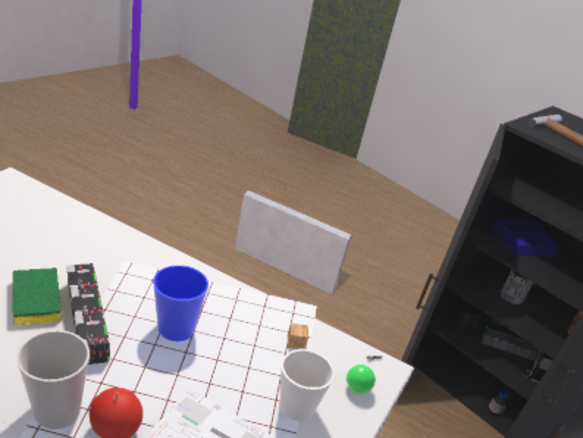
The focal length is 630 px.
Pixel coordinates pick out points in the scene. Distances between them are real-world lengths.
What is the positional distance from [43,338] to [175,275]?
9.61 inches

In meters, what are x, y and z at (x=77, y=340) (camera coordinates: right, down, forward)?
(-0.276, 0.155, 0.782)

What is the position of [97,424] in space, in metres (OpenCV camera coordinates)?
(-0.241, 0.254, 0.751)

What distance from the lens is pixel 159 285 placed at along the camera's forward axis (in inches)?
37.39

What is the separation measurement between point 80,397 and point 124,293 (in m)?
0.27

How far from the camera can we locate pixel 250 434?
800 mm

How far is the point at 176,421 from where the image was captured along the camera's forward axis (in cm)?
79.4

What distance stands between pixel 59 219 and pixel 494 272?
1.62 meters

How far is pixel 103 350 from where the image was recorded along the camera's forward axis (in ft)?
2.88

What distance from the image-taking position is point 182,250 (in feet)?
8.92

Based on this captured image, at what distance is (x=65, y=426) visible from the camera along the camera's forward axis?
2.578 feet

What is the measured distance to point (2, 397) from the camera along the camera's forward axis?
2.639 feet

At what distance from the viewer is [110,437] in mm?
755

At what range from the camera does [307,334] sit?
987 mm

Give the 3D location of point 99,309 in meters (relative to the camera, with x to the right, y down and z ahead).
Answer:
(-0.291, 0.136, 0.925)
